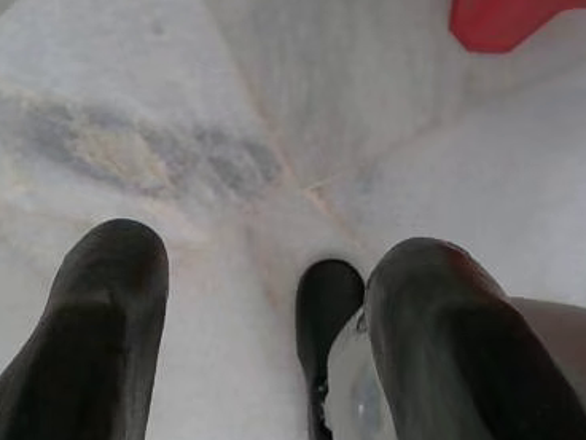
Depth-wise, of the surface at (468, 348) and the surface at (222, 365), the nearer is the surface at (468, 348).
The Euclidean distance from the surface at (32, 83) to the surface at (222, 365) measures 36 cm.
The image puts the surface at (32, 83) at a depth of 66 cm.
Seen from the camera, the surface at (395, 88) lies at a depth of 66 cm.
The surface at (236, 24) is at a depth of 66 cm.
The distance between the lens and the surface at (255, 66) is 66 cm.
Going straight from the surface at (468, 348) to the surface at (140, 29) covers 65 cm.
